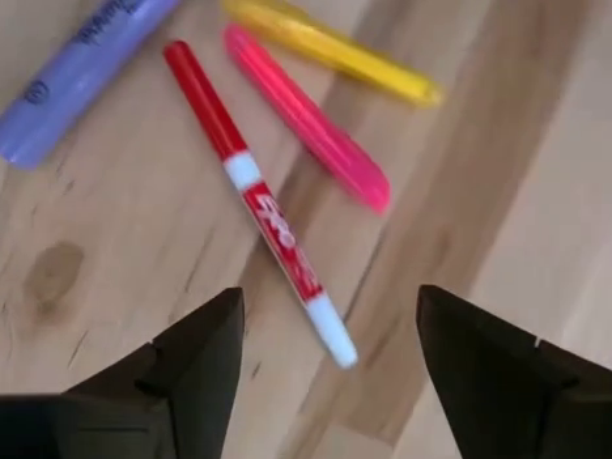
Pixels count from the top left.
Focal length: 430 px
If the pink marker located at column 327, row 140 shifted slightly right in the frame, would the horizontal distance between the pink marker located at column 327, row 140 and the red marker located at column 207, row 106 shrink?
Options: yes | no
no
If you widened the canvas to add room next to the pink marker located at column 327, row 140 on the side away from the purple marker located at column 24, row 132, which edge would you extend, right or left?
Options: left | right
right
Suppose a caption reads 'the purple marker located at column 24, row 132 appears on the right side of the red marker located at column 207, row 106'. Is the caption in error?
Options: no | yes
yes
